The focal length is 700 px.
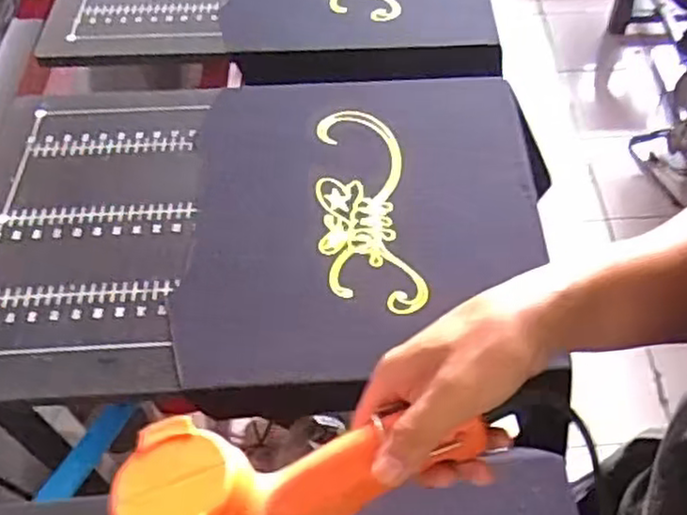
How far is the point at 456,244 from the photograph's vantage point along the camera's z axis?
723 mm

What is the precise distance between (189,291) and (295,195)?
0.16 metres

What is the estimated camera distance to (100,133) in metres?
0.85

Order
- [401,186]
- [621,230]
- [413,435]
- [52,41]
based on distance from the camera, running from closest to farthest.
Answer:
[413,435], [401,186], [52,41], [621,230]

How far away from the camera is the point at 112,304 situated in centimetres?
70.4

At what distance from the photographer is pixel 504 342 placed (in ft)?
1.15

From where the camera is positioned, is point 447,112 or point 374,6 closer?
point 447,112

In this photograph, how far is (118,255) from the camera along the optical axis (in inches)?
29.39

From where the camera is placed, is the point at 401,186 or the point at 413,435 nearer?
the point at 413,435

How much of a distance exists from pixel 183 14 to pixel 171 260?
43.1 cm

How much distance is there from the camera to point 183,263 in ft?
2.41

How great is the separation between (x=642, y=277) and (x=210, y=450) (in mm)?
256

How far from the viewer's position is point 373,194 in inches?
30.09

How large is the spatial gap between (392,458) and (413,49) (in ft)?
2.32

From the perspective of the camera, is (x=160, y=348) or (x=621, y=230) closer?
(x=160, y=348)

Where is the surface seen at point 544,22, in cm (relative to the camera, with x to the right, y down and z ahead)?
(75.3, -88.3, 253.6)

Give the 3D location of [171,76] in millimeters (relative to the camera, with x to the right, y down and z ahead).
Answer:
(-225, -239, 944)

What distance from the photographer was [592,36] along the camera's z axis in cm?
261.5

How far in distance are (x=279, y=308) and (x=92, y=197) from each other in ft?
0.84

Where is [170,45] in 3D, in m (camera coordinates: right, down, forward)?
(-0.230, -0.284, 0.958)

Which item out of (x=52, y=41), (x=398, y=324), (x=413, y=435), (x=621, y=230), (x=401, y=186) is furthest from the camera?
(x=621, y=230)

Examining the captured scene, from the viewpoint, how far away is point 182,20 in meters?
0.99

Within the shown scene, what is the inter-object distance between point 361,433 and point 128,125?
0.61 meters
